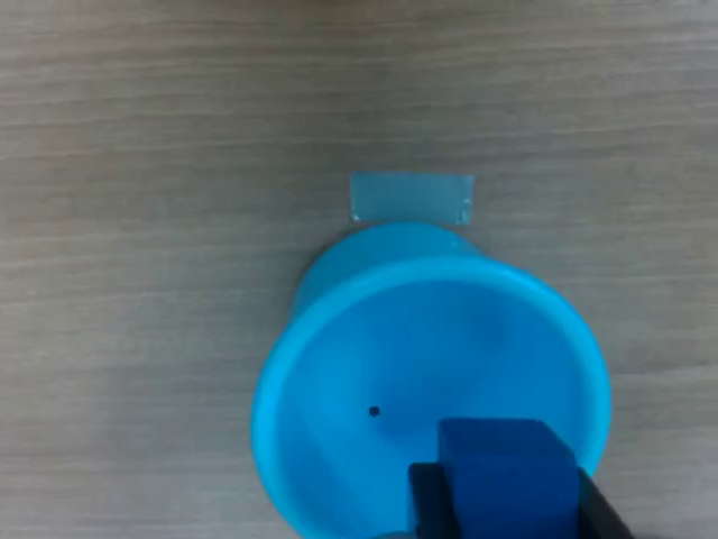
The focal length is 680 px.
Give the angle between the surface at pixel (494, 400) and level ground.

82°

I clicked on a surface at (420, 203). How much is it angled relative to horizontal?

1°

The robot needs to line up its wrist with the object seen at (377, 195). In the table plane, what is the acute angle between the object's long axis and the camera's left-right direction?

3°

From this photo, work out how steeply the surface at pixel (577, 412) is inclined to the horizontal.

81°

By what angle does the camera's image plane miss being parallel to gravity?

71°

